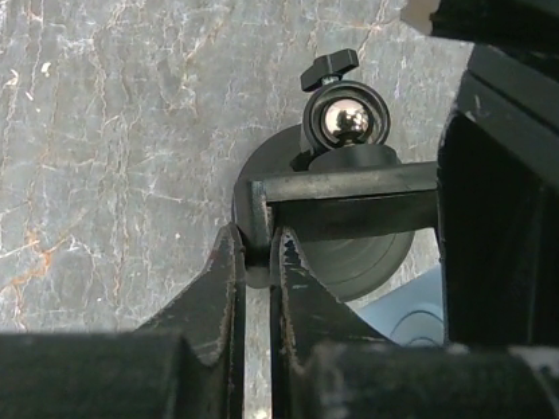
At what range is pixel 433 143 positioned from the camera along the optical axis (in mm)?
335

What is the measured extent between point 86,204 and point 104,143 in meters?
0.04

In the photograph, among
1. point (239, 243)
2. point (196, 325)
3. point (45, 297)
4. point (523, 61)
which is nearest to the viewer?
point (523, 61)

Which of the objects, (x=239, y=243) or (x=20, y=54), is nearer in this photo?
(x=239, y=243)

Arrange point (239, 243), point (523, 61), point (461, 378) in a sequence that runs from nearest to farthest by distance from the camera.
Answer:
point (461, 378), point (523, 61), point (239, 243)

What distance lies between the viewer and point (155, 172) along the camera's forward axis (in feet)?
1.12

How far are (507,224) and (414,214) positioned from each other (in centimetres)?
7.2

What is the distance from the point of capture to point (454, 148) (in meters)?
0.08

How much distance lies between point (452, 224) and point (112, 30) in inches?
13.25

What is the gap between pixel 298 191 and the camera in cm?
14.0

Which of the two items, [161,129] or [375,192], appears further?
[161,129]

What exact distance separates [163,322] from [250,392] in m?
0.02

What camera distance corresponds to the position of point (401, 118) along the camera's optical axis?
0.34 metres

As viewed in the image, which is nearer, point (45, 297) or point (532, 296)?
point (532, 296)

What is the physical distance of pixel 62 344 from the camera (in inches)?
1.35

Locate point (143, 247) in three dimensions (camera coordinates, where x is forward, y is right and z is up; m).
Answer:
(0.336, -0.087, -0.024)

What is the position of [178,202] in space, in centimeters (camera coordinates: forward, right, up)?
(33.9, -6.5, 0.5)

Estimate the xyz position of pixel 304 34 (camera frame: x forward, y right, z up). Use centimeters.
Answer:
(35.2, 1.7, 12.0)

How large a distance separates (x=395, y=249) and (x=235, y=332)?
0.25 m

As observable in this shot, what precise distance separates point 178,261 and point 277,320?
0.838ft

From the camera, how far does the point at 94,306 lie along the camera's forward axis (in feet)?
1.09

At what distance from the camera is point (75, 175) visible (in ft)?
1.14

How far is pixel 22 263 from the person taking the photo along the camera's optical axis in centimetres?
33.9
